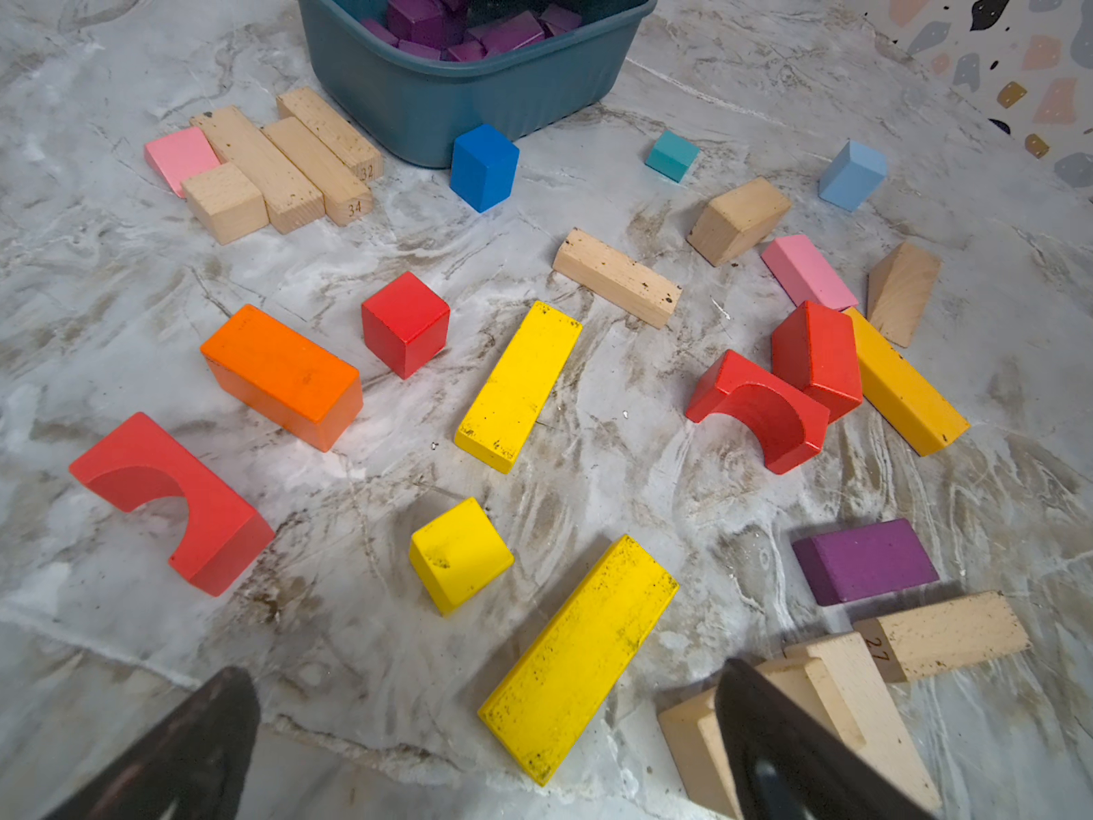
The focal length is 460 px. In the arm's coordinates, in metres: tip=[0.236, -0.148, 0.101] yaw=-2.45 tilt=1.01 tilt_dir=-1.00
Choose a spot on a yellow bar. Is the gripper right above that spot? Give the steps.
Yellow bar: at (579, 658)
Spot straight below the gripper: (445, 695)
Offset right in the image ≈ 0.048 m
Offset up in the image ≈ 0.011 m
Image right, in the arm's axes = (cos(yaw), sin(yaw)) = (cos(-2.45), sin(-2.45)) = (-0.770, -0.638)
Image up, in the arm's axes = (-sin(yaw), cos(yaw)) = (0.638, -0.770)
Move = offset right × image right + offset up × image up = 0.048 × (-0.770, -0.638) + 0.011 × (0.638, -0.770) = (-0.030, -0.039) m
Target = tip + move = (0.236, -0.148) + (-0.030, -0.039) = (0.206, -0.187) m
Length of the move = √((-0.030)² + (-0.039)²) = 0.049 m
Lined up (within 0.02 m)? 0.049 ≥ 0.02, so no
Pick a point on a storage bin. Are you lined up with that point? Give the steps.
Storage bin: at (462, 98)
Spot straight below the gripper: (445, 695)
Offset right in the image ≈ -0.007 m, ignoring height (the point only appears right of the landing spot because of the viewpoint)
Offset up in the image ≈ 0.269 m
Image right, in the arm's axes = (cos(yaw), sin(yaw)) = (cos(-2.45), sin(-2.45)) = (-0.770, -0.638)
Image up, in the arm's axes = (-sin(yaw), cos(yaw)) = (0.638, -0.770)
Move = offset right × image right + offset up × image up = -0.007 × (-0.770, -0.638) + 0.269 × (0.638, -0.770) = (0.177, -0.203) m
Target = tip + move = (0.236, -0.148) + (0.177, -0.203) = (0.413, -0.351) m
Length of the move = √(0.177² + (-0.203)²) = 0.269 m
Lined up (within 0.02 m)? 0.269 ≥ 0.02, so no
